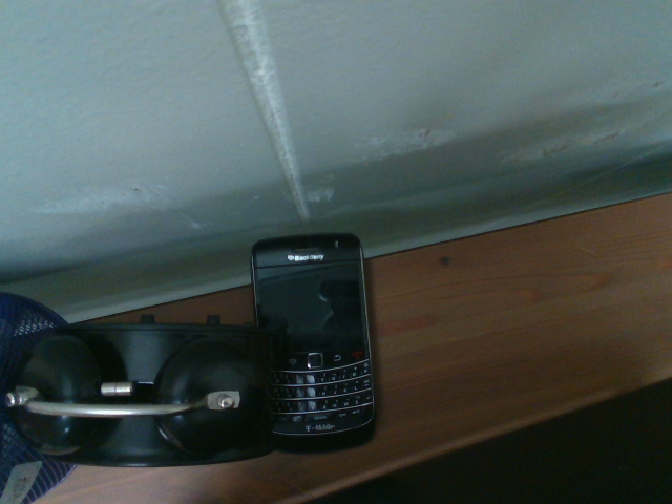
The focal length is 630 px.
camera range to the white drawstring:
No white drawstring in this image.
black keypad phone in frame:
Yes.
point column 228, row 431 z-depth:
23.4 centimetres.
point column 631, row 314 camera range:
35.4 centimetres.
